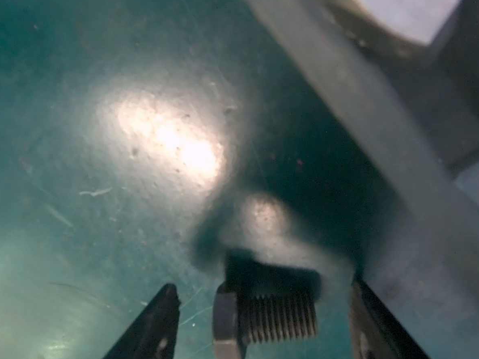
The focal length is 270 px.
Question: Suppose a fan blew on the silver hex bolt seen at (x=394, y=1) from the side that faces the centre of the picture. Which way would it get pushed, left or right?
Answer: right

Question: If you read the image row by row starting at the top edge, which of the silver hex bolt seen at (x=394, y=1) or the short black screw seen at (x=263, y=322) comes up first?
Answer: the silver hex bolt

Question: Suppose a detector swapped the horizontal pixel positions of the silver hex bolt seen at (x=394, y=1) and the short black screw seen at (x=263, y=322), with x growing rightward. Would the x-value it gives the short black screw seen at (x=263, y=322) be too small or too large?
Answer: too large

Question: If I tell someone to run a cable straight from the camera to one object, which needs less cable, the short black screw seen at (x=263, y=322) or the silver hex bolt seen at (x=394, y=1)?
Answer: the silver hex bolt

